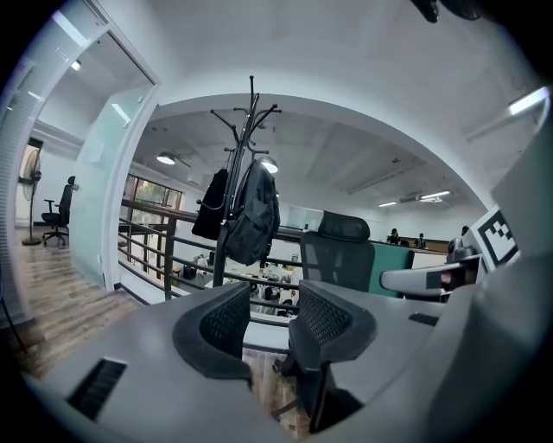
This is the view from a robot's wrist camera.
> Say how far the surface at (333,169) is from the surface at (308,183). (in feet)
5
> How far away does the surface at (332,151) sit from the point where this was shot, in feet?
12
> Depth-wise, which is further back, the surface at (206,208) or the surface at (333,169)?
surface at (333,169)
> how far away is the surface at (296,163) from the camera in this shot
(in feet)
15
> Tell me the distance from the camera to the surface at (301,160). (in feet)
14
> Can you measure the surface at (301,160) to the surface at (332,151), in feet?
4
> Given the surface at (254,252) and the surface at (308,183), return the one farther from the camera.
surface at (308,183)
